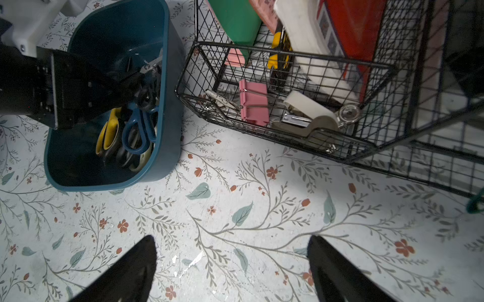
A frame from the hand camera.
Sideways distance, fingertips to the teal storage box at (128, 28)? left 16.6cm
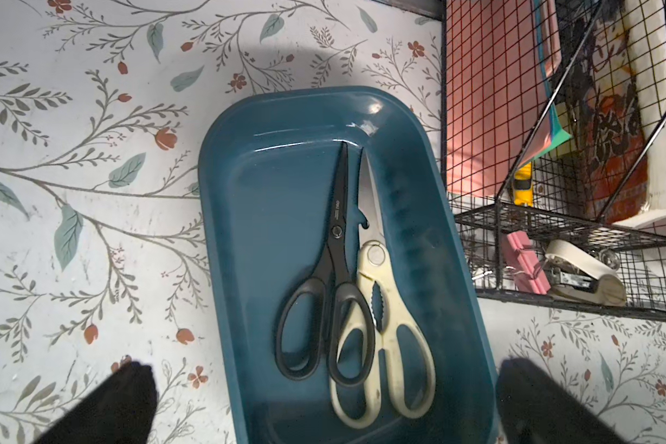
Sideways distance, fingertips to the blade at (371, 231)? right 4.1cm
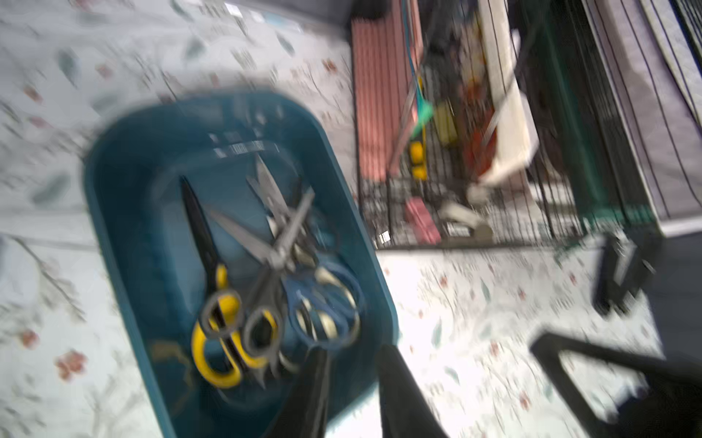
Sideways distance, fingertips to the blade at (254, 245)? left 8.8cm
